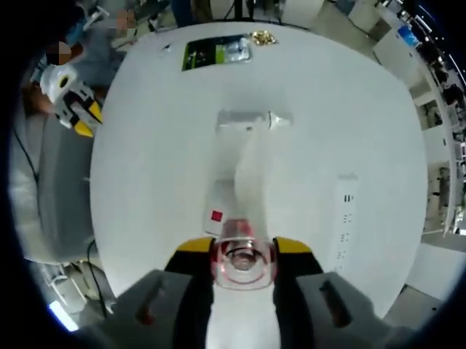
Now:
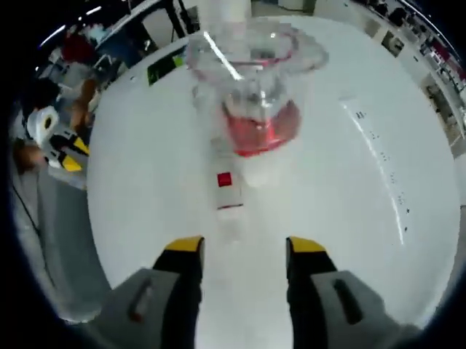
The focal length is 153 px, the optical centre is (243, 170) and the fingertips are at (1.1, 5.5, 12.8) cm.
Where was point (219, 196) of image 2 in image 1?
[209, 222]
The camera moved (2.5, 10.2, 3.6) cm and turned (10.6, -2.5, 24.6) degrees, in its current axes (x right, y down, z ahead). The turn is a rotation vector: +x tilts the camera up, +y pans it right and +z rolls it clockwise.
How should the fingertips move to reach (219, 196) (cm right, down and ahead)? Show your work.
Match in image 1: (209, 222)
Lens distortion: small
Without the rotation = (209, 222) rotated by (-10.6, 2.5, -24.6) degrees = (246, 264)
Shift in y = 264 - 196 = 68 px
Pixels from centre = 264 - 170 = 94 px
Depth = (focal length * move down - pixels from centre * move ahead) / shift = (153 * 10.2 - 94 * 3.6) / 68 = (1560.6 - 338.4) / 68 = 1222.2 / 68 = 18.0 cm
Right of the camera = (x - centre x) * depth / focal length = (219 - 243) * 18.0 / 153 = -2.8 cm
Down from the camera = (y - centre y) * depth / focal length = (196 - 170) * 18.0 / 153 = 3.1 cm
Offset = (right, down, depth) - fingertips = (-2.8, 3.1, 18.0) - (1.1, 5.5, 12.8) = (-3.9, -2.4, 5.2) cm
Between the fingers? no
